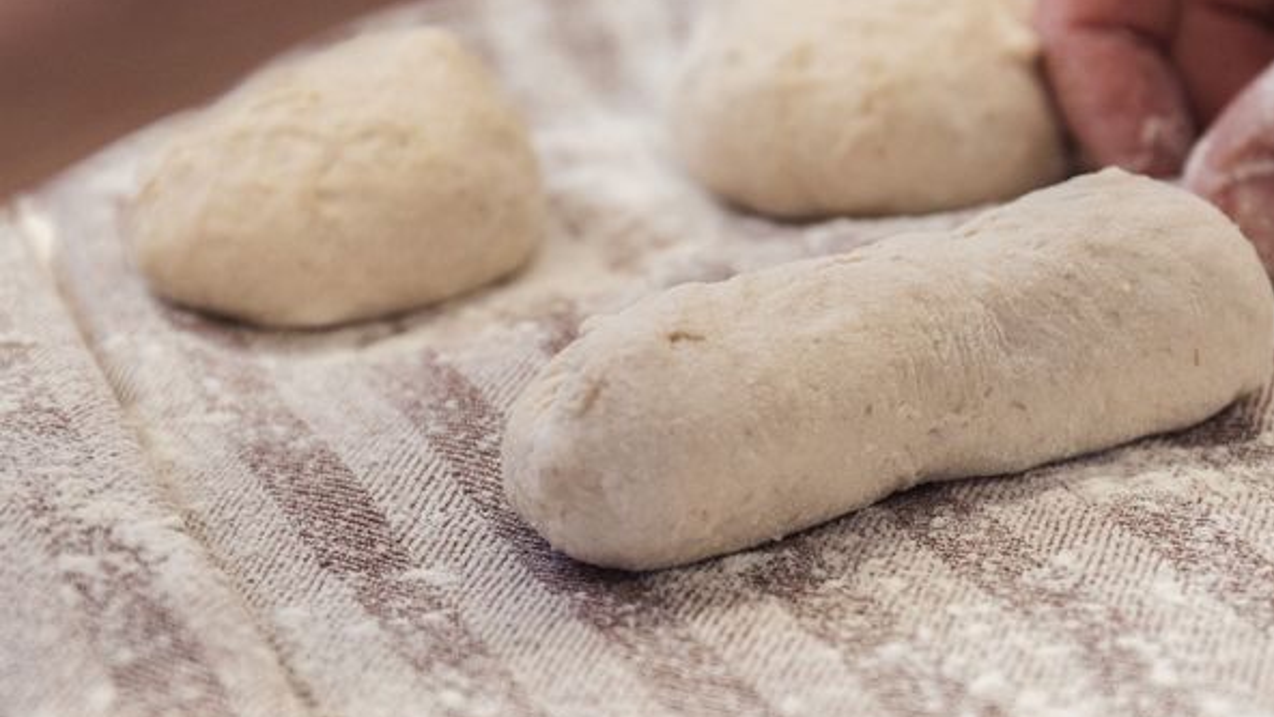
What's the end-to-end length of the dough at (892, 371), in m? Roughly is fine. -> 0.11 m
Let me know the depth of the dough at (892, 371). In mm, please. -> 380 mm
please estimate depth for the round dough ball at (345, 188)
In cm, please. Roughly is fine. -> 45 cm
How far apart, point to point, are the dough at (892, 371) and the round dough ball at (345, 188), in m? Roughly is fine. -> 0.12 m
